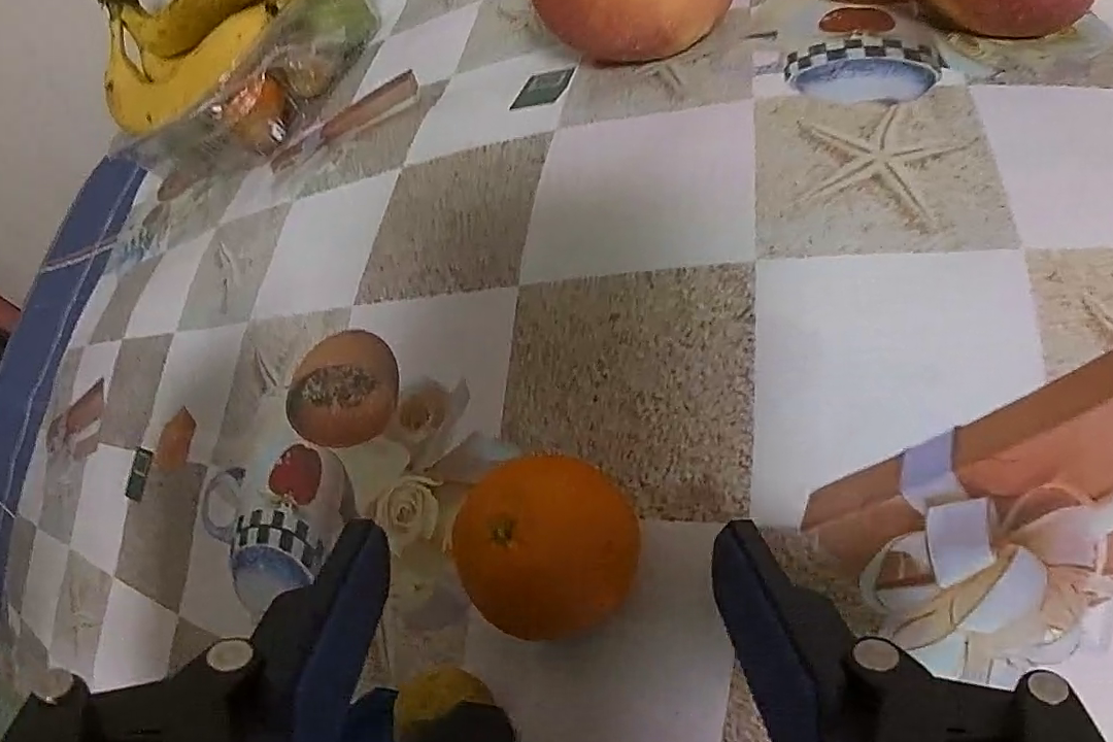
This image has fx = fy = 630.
gripper opening for the orange at 545,537: 0.037 metres
camera depth of the orange at 545,537: 0.115 metres
